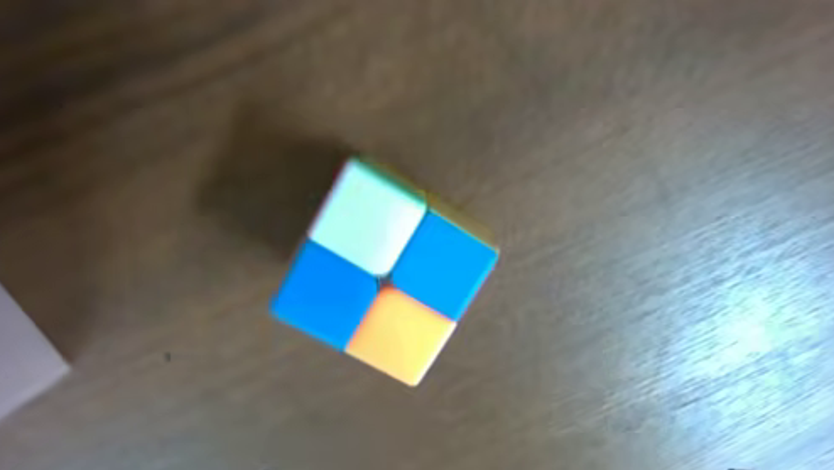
* **the two-by-two colour cube located at (390, 267) width, estimated:** 5 cm
* **the two-by-two colour cube located at (390, 267) observed depth:** 16 cm
